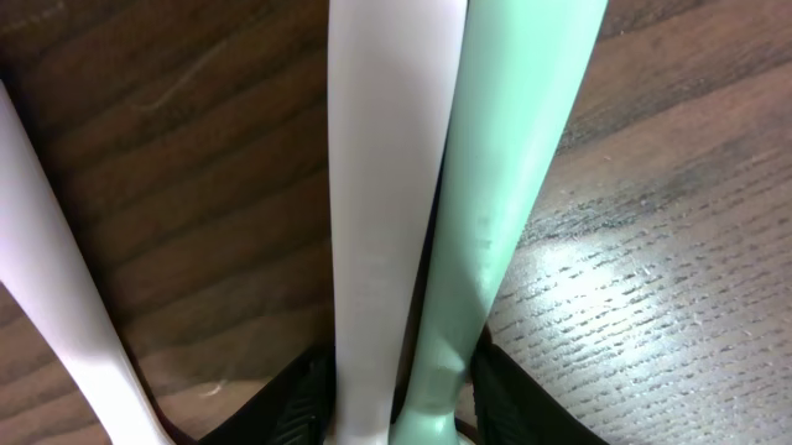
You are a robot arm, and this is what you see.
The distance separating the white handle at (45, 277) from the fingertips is 7.5 centimetres.
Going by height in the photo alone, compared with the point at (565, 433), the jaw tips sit higher.
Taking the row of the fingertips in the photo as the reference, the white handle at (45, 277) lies above it.
